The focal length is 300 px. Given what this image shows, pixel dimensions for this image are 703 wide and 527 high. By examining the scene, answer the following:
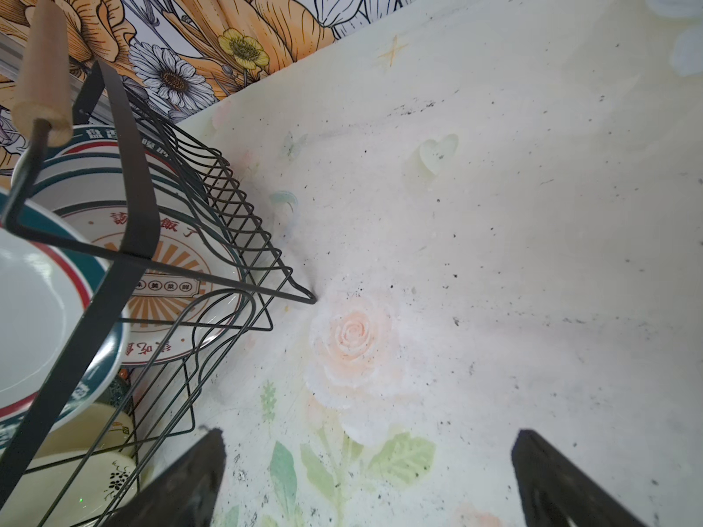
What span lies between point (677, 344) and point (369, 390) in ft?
0.59

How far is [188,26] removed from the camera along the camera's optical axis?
16.30 inches

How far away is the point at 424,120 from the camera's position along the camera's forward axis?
10.30 inches

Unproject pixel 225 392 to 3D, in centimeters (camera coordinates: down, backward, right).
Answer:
(13.2, -32.2, -13.5)

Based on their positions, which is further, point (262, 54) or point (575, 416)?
point (262, 54)

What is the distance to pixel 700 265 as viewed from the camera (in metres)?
0.13

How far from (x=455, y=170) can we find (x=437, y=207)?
31 mm

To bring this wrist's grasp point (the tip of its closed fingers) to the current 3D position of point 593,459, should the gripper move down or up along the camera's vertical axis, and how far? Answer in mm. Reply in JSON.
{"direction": "down", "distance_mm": 38}

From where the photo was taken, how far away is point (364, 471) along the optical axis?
0.21m

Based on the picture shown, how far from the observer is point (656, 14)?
0.580ft

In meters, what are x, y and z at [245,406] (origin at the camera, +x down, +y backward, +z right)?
(0.136, -0.298, -0.105)

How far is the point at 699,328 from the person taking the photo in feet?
0.42

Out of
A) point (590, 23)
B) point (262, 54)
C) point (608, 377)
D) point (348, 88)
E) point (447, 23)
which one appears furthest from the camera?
point (262, 54)

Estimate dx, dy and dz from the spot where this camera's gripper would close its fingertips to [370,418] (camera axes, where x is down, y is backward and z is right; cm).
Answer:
(5.4, -12.5, 1.0)

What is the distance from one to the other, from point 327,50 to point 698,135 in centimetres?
36.0

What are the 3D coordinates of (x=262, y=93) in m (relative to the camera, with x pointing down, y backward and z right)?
(-0.228, -0.448, -0.126)

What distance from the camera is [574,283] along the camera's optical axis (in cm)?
16.3

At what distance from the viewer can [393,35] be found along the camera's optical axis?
317mm

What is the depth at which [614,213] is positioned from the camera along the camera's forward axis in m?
0.16

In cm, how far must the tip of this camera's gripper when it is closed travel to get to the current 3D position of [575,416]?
13.0

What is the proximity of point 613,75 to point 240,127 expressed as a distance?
0.44 m

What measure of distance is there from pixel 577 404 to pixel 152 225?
24.1 centimetres

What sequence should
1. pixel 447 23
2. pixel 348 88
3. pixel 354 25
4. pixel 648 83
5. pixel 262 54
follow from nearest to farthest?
1. pixel 648 83
2. pixel 447 23
3. pixel 348 88
4. pixel 354 25
5. pixel 262 54

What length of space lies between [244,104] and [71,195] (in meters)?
0.28

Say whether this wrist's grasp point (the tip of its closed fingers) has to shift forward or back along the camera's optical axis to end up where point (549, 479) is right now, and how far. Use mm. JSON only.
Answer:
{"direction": "back", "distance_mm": 23}

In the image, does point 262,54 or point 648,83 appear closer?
point 648,83

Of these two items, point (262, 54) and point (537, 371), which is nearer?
point (537, 371)
